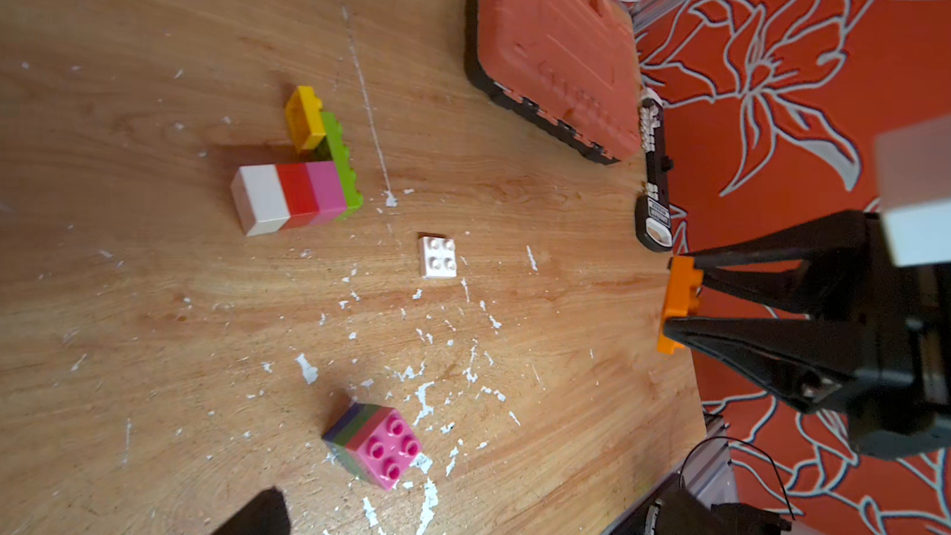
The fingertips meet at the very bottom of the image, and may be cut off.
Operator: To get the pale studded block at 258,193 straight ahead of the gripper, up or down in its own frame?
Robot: Up
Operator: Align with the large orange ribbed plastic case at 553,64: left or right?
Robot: Right
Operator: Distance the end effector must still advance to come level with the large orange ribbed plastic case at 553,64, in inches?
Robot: ~15.7 inches
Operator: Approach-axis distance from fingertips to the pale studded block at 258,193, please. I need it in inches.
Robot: ~6.5 inches
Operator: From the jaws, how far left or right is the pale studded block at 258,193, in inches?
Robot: Left 4.9 inches
